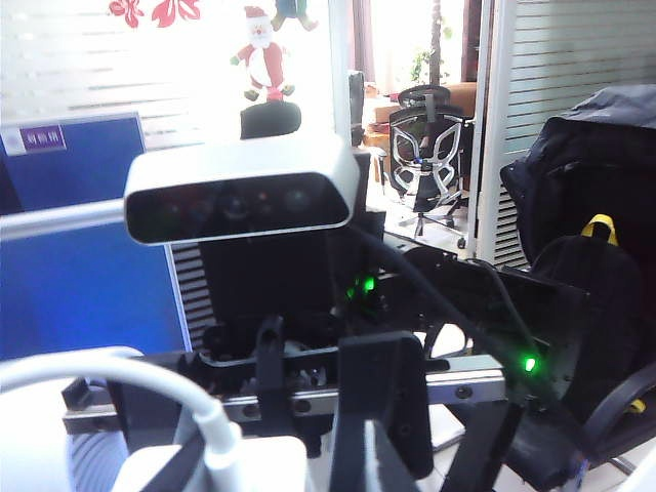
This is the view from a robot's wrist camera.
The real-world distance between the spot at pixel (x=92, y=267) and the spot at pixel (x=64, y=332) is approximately 10.7 centimeters.
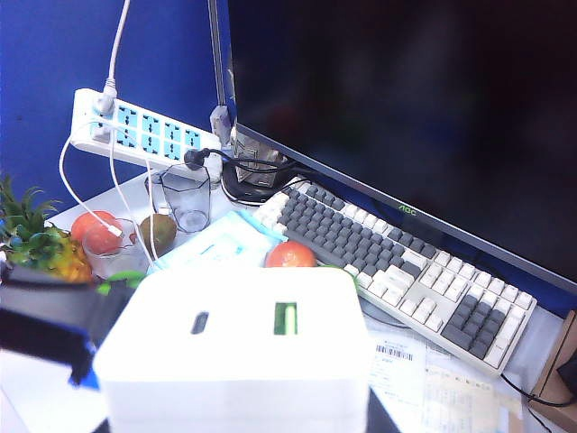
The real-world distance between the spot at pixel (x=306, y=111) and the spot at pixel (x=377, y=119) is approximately 10.6 centimeters.
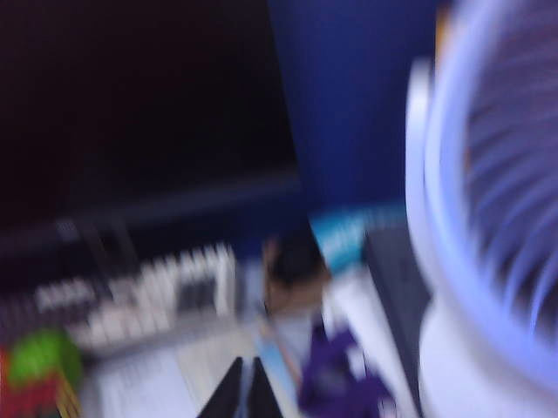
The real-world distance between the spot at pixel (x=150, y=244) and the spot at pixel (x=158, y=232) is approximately 2.7 centimeters.
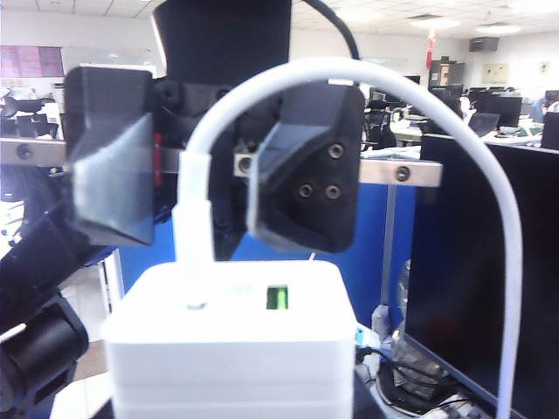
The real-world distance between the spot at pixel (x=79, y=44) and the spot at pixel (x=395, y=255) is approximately 504.4 centimeters.
